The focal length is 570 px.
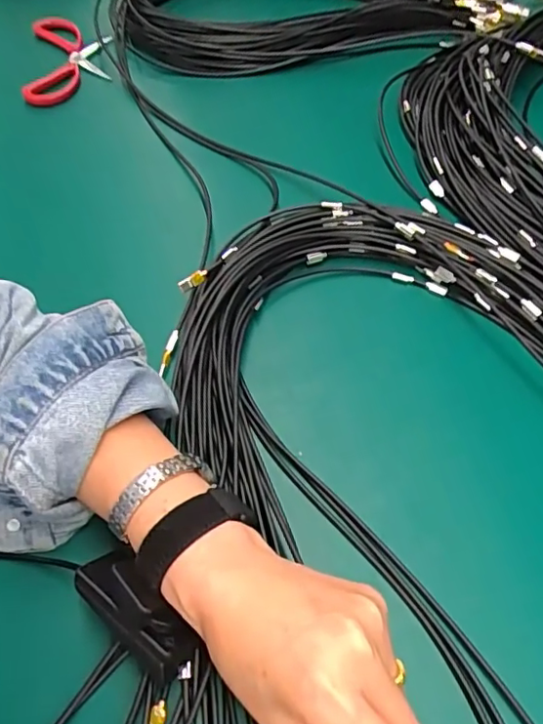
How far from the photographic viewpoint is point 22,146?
0.621m

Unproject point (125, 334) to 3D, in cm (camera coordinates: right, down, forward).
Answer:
(-9.7, -1.8, 37.8)

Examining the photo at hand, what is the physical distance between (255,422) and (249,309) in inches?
3.67

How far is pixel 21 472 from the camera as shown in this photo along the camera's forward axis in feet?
0.968

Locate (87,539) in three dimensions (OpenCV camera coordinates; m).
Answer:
(-0.117, 0.112, 0.361)

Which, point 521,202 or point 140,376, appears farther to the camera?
point 521,202

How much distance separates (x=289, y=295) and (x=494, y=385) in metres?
0.169

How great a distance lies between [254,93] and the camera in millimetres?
669

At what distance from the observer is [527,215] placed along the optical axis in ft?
1.537

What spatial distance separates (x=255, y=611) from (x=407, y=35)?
0.663 meters

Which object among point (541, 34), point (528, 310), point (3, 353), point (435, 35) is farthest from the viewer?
point (435, 35)

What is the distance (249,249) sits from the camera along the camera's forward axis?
459 millimetres

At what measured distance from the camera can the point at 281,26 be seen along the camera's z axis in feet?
2.133

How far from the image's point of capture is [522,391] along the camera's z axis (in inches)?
15.66

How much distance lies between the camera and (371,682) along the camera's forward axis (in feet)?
0.710

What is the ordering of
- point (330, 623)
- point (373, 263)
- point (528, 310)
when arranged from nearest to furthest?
1. point (330, 623)
2. point (528, 310)
3. point (373, 263)

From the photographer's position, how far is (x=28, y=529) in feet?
1.113

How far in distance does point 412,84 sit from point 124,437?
0.478 m

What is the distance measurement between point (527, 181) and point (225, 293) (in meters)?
0.277

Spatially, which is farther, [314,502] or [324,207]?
[324,207]

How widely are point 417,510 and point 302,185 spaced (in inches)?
12.09

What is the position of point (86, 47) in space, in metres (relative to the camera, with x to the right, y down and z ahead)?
(-0.214, -0.365, 0.660)

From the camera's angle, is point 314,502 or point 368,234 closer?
point 314,502
